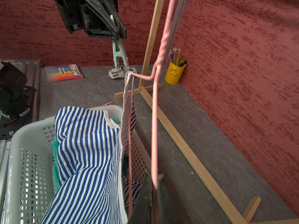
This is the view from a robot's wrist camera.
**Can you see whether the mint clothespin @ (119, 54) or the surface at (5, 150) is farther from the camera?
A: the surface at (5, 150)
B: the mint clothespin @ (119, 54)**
A

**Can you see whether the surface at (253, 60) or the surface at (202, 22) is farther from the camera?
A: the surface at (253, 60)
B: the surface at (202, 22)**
B

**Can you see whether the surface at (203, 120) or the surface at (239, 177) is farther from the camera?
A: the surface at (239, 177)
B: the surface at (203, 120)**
B

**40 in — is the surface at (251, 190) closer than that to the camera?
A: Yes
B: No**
A

